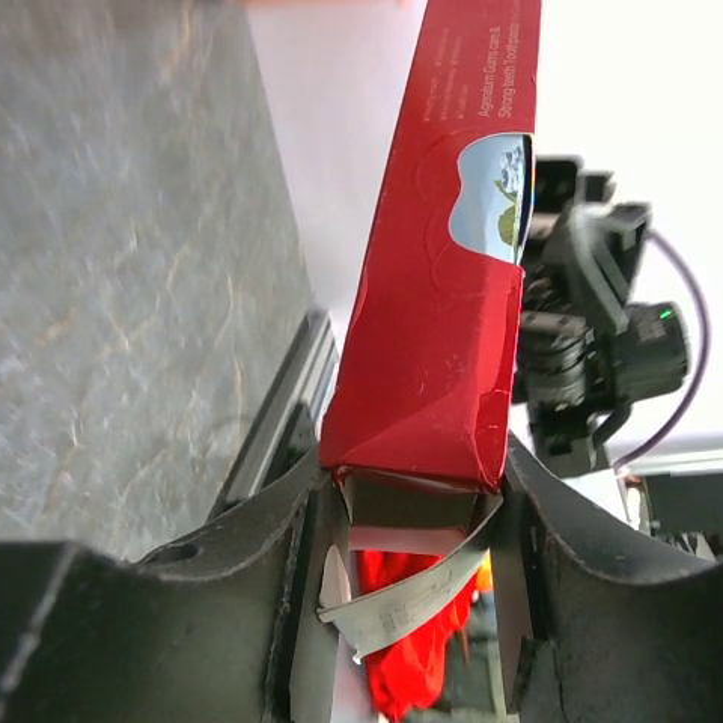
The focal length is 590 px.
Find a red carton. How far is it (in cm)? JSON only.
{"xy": [422, 399], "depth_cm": 11.8}
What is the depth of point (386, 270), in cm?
13.4
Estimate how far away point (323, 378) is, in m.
0.74
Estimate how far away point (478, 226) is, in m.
0.14
